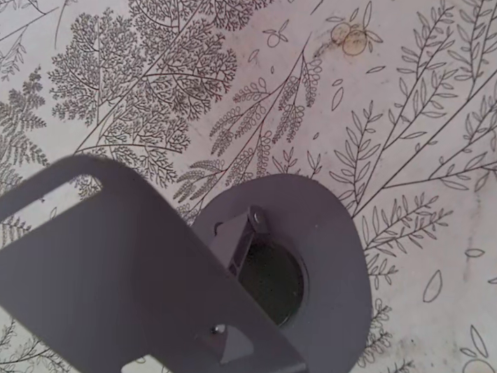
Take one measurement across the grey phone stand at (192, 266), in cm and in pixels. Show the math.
Real span ~ 10.0 cm
Opposite edges: (77, 369), (294, 176)
Apparent span = sqrt((294 - 77)**2 + (369 - 176)**2) = 290 px
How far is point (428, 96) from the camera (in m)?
0.175
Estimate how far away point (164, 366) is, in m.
0.132
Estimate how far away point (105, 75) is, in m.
0.242
